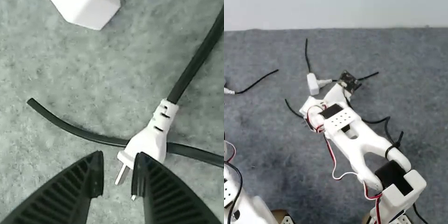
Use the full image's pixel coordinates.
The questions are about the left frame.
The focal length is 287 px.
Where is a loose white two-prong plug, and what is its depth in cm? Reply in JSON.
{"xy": [148, 140], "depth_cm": 14.5}
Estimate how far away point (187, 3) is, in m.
0.138
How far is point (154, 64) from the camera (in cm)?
15.1
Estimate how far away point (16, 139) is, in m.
0.212
